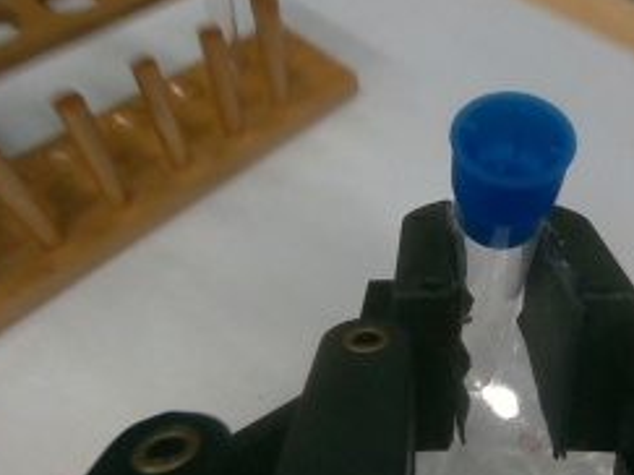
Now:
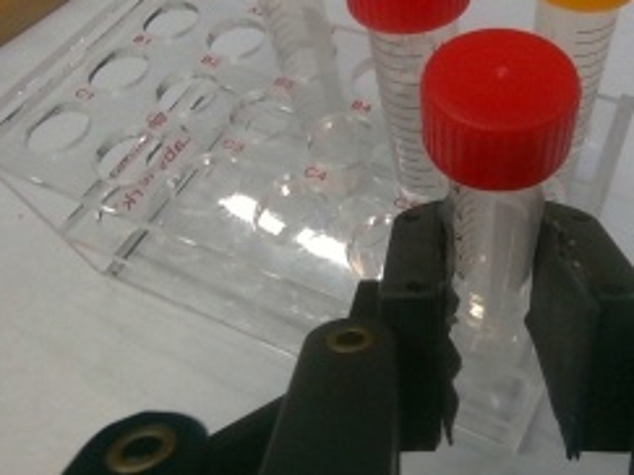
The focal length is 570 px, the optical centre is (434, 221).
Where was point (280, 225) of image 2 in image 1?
out of view
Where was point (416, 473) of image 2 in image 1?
out of view
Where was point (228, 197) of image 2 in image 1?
out of view
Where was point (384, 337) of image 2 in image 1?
on the gripper
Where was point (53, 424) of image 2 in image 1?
out of view
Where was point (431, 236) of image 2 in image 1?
on the gripper
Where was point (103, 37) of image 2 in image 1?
hidden
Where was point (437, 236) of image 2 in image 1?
on the gripper
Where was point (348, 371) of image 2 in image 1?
on the gripper
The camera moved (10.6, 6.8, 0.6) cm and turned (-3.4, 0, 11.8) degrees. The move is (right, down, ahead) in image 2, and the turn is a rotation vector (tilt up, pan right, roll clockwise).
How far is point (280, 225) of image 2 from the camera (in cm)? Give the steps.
Same point in image 1: out of view, so can't triangulate
Estimated depth: about 13.0 cm
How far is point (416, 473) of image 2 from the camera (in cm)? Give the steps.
Same point in image 1: out of view, so can't triangulate
Estimated depth: about 16.3 cm
